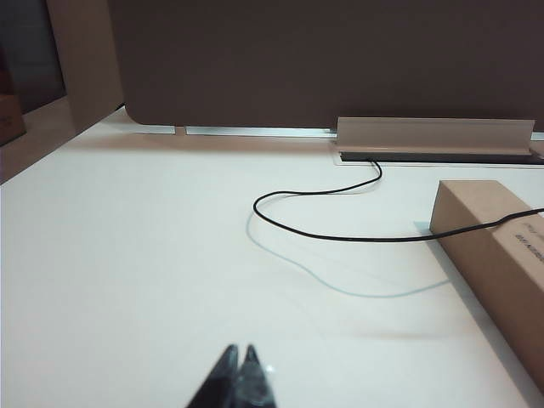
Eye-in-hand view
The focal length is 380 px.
### does the box at (501, 246) sit further than 20 cm away from the lens
yes

### depth of the table at (128, 256)
Measure in centimetres. Leave out the unit.
41.2

### How distant is the table at (128, 256) from the box at (501, 246)? Measure in centimetres. Leave out the unit.
35.7

### Let me know the depth of pixel (96, 216). Measure in centimetres. Leave out the unit.
48.8

### I want to know how far pixel (266, 286) is from pixel (96, 216). Measure in centimetres. Leave out the unit.
25.6

### For this image, determine the depth of pixel (354, 273). Measure in centimetres. Leave out the unit.
39.1

